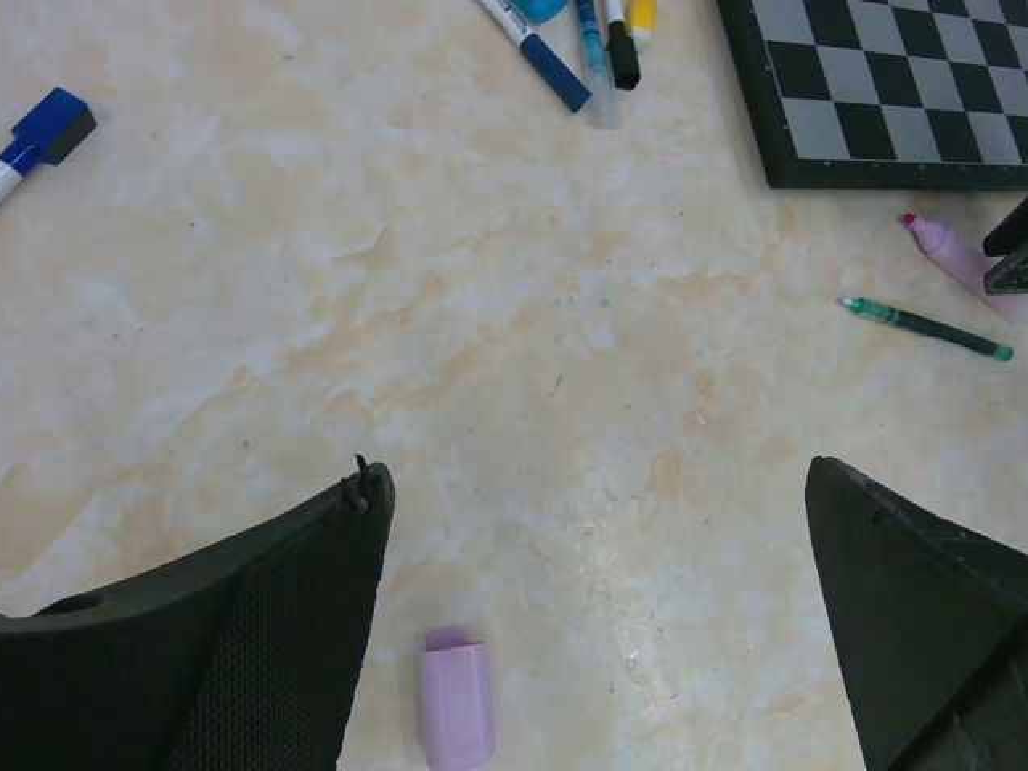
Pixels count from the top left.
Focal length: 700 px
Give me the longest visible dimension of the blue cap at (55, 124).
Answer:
Roughly 1.3 in.
